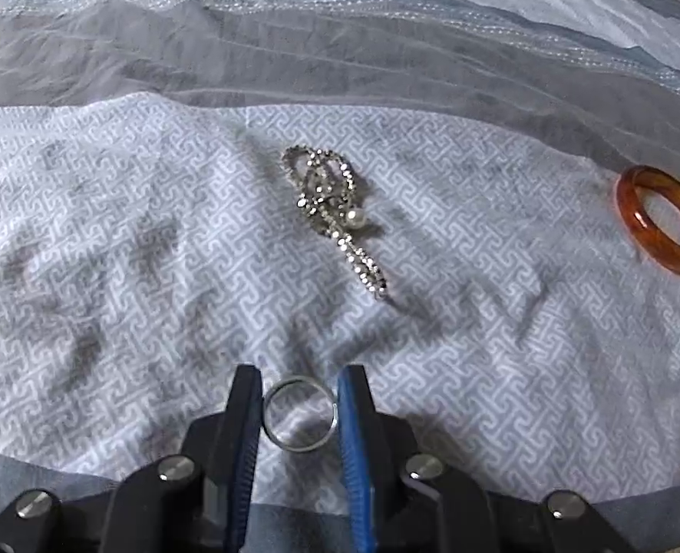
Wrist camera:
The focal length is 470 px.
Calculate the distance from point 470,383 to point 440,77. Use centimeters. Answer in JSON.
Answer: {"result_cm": 19.1}
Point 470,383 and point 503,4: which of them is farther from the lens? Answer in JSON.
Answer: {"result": "point 503,4"}
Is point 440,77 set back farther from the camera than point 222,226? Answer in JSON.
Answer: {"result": true}
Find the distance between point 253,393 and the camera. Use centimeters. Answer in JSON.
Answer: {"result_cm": 10.9}
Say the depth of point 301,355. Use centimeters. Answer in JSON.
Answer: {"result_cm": 14.5}
